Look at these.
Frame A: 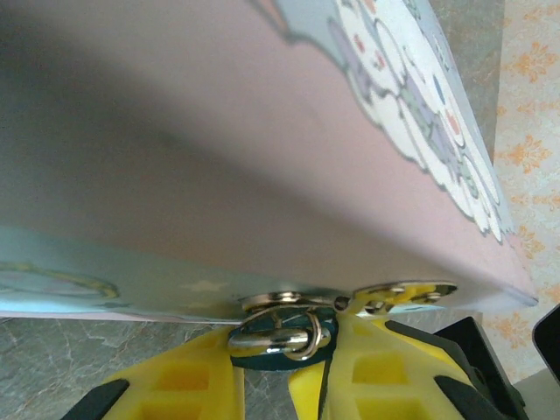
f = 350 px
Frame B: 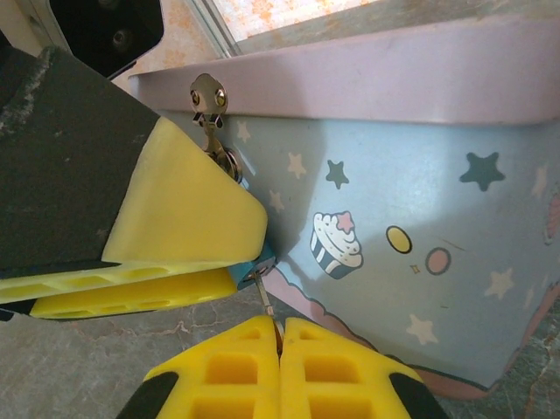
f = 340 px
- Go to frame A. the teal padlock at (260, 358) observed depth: 0.074 metres.
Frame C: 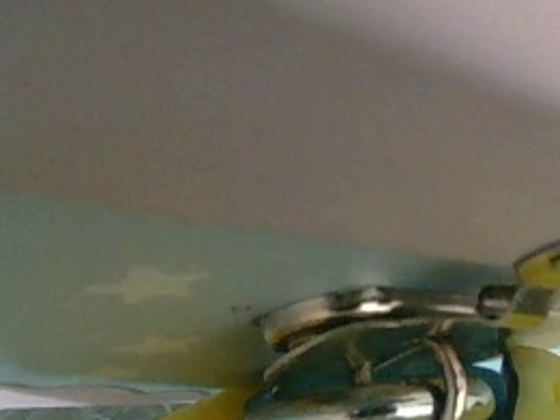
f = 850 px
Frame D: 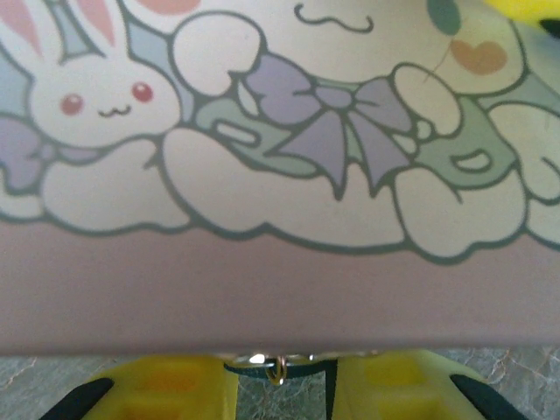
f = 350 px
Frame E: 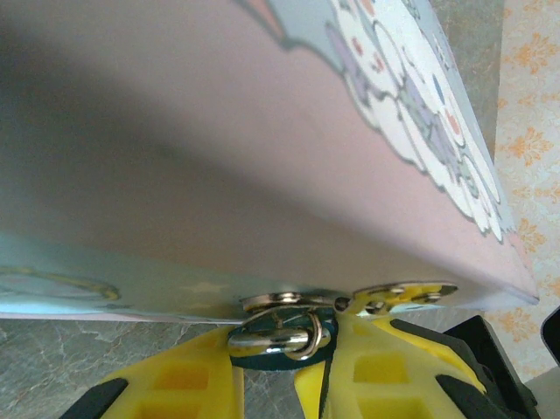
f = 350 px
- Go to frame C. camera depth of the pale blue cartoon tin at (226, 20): 0.038 metres.
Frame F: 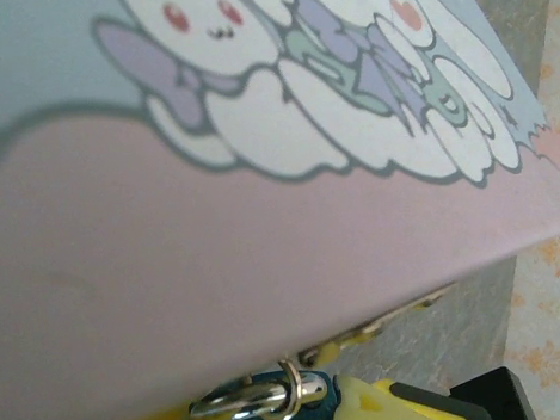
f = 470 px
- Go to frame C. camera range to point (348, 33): 0.039 metres.
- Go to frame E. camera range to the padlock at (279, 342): 0.069 metres.
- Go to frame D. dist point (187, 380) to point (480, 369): 0.098 metres.
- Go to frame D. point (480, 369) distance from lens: 0.113 metres.
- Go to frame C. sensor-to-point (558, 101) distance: 0.046 metres.
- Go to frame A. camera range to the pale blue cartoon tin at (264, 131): 0.041 metres.
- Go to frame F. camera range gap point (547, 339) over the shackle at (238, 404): 0.517 metres.
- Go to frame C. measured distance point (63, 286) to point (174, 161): 0.021 metres.
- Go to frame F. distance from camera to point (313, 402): 0.080 metres.
